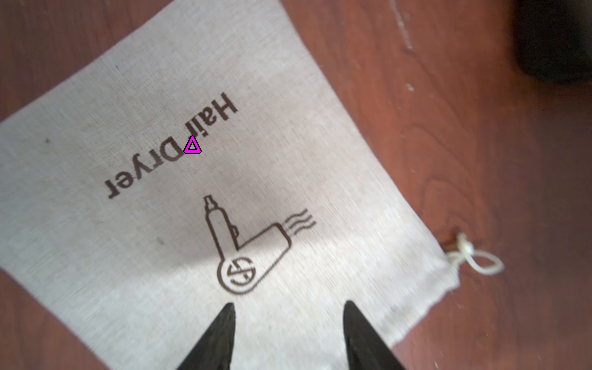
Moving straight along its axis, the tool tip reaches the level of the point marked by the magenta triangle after 2.6 inches.
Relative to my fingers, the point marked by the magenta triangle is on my left.
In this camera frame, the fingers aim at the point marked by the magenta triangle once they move up.
